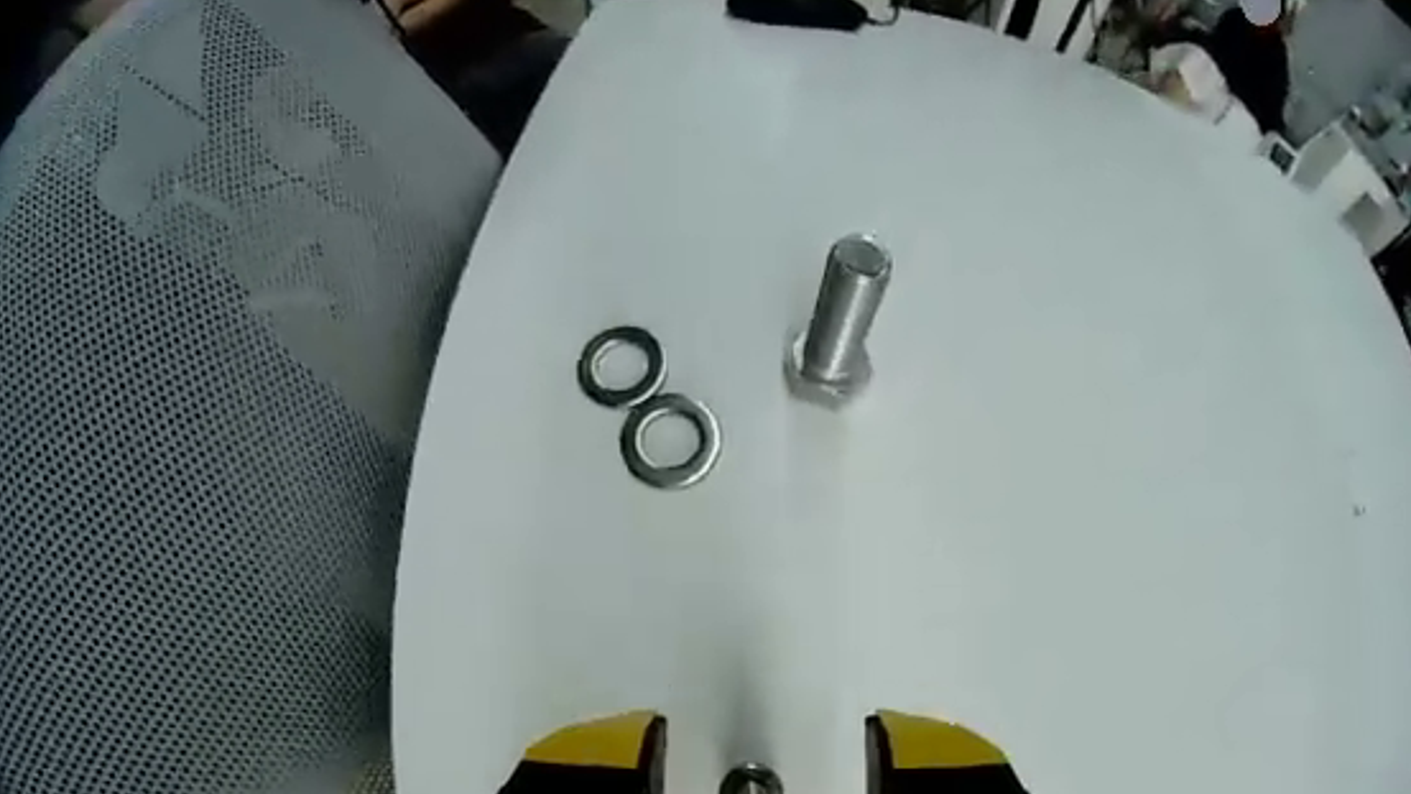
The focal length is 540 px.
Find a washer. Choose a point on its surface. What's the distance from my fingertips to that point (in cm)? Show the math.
Where the fingertips would meet: pixel (786, 702), depth ≈ 12.8 cm
Washer: pixel (672, 404), depth ≈ 20.1 cm
Ahead = object depth − fingertip depth = 20.1 − 12.8 = 7.3 cm
Right of the fingertips ≈ -3.7 cm
Down from the fingertips ≈ -8.4 cm
Straight-line distance = √(ahead² + right² + down²) = √(7.3² + (-3.7)² + (-8.4)²) = 11.7 cm
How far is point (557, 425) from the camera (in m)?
0.20
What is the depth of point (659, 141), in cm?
25.6
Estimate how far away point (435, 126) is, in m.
0.20
